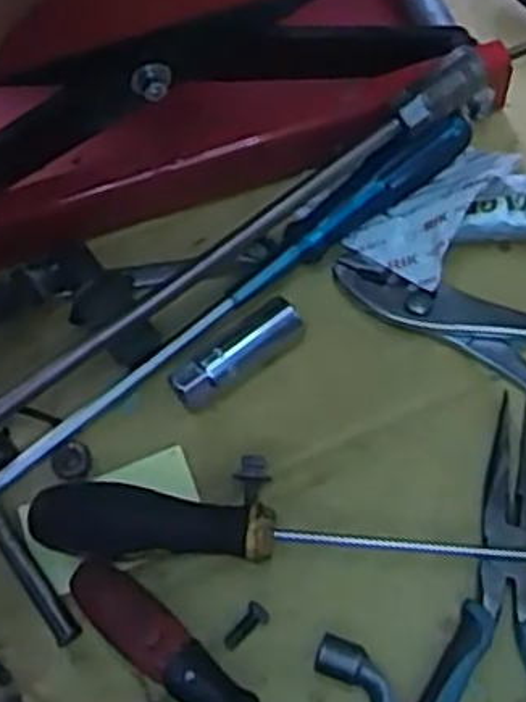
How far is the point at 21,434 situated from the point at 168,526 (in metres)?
0.086

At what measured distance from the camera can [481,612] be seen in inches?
14.89

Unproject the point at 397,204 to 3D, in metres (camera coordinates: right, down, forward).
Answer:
(0.065, -0.071, 0.461)

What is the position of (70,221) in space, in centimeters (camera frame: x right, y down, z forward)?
(-9.2, -6.2, 46.2)

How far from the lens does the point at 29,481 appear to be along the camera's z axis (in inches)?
16.69

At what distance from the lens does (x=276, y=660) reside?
390 millimetres

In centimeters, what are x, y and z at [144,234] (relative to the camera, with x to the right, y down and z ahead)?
(-5.8, -5.7, 47.3)

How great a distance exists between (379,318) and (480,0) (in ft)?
0.690

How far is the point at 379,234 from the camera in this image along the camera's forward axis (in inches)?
17.66

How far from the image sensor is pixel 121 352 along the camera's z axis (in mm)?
439

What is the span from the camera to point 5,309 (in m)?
0.446

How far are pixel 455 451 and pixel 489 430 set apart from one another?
0.69 inches

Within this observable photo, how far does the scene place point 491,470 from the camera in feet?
1.324

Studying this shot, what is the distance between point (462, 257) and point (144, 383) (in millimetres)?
162

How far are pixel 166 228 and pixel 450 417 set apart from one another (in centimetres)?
16.5

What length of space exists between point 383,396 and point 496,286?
0.078 metres

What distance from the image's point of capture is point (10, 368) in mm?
447

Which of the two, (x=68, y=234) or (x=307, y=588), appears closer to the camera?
(x=307, y=588)

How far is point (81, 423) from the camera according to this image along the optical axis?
43.4 centimetres

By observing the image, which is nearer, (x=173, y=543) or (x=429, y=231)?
(x=173, y=543)
